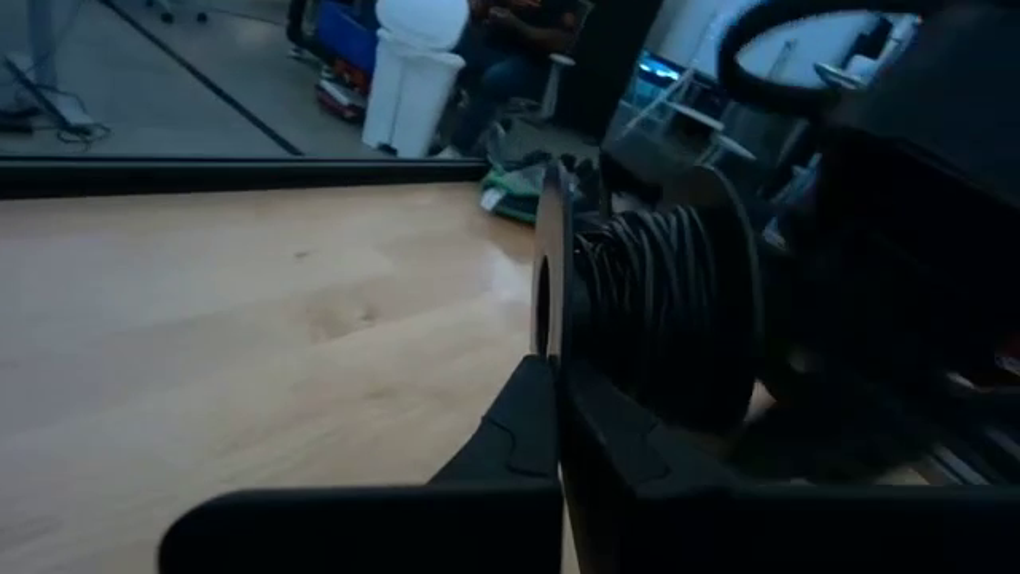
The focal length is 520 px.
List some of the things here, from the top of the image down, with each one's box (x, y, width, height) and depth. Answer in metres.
- white trash can: [362, 0, 107, 158], 2.595 m
- blue box: [316, 2, 62, 73], 3.019 m

